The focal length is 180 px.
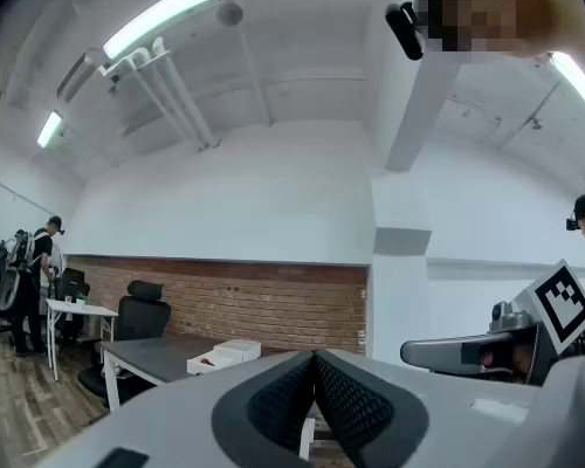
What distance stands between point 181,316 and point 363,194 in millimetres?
2004

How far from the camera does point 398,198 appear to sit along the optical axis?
44.81 inches

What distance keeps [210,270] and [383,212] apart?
1545mm

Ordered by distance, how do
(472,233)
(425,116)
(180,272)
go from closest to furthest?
(425,116) → (472,233) → (180,272)

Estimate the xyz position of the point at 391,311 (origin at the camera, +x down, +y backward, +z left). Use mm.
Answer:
(512, -991, -656)

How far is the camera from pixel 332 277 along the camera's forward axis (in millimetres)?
1355

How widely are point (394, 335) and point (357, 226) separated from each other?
0.853 m

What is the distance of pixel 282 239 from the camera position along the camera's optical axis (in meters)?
1.410

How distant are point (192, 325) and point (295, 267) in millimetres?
1103

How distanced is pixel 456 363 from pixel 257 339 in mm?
1446

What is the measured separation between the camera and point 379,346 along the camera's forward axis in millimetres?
915

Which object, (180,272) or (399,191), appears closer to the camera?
(399,191)

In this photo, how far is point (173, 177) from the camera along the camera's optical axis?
2.020m

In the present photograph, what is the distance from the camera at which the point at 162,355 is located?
0.754m

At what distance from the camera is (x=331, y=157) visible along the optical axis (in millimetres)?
1671

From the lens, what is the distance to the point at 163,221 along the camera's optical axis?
1.764 meters

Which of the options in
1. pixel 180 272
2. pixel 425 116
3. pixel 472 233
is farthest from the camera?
pixel 180 272

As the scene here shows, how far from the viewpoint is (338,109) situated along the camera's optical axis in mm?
1814

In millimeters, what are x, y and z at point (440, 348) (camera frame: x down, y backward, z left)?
(105, -110, -138)

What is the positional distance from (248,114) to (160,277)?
6.947ft

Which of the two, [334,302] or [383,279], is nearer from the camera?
[383,279]

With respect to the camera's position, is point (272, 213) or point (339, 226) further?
point (272, 213)

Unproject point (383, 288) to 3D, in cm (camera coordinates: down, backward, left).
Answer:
(36.4, -106.6, -61.5)
